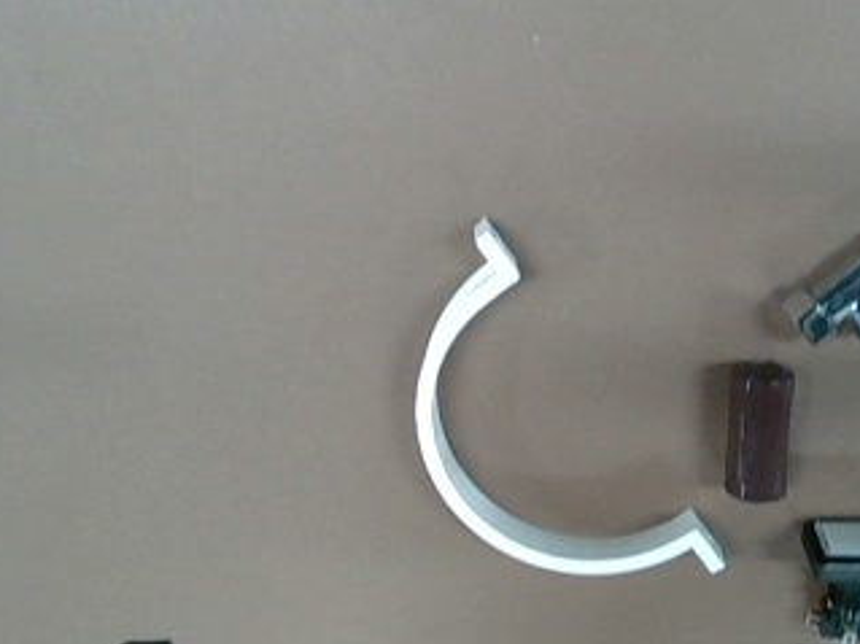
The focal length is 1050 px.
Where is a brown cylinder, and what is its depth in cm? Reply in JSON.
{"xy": [761, 386], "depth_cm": 47.3}
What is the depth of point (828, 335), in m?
0.487
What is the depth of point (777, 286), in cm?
48.5
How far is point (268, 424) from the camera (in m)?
0.501
